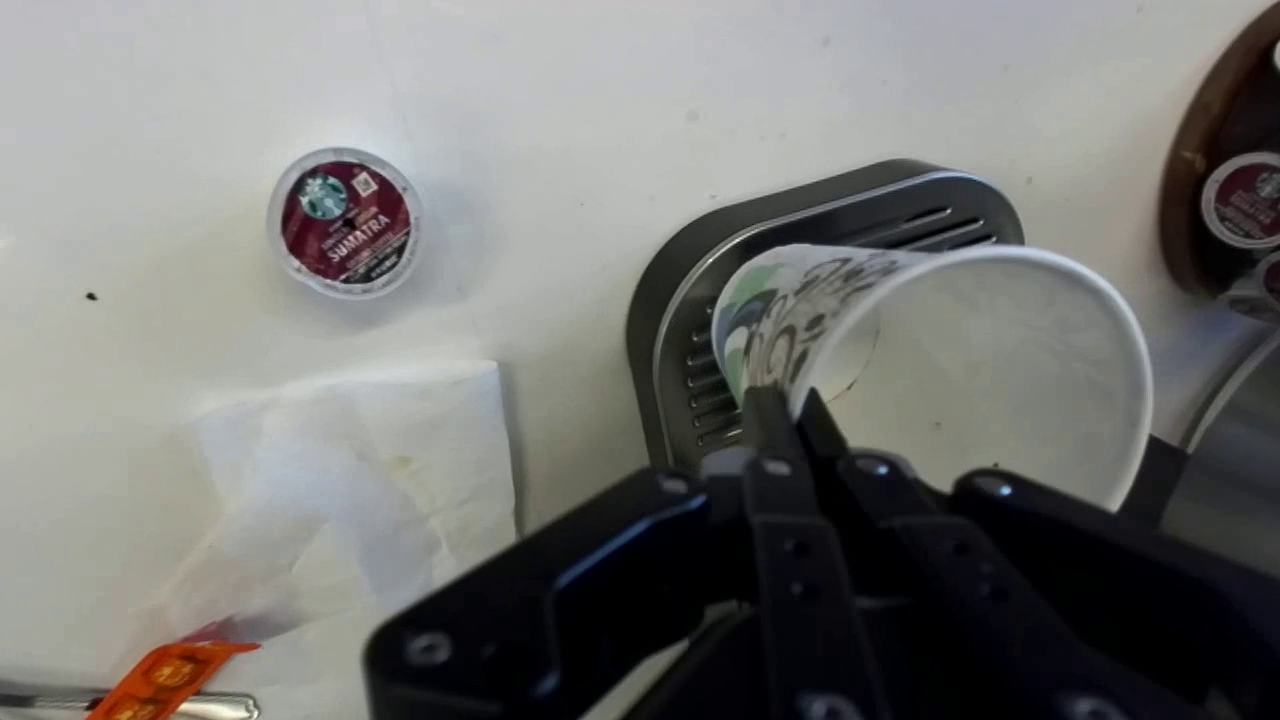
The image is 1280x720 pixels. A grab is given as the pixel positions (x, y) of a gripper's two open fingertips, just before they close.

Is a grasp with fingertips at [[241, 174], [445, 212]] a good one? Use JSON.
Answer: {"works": true}

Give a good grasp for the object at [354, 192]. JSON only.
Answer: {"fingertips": [[237, 203], [445, 210]]}

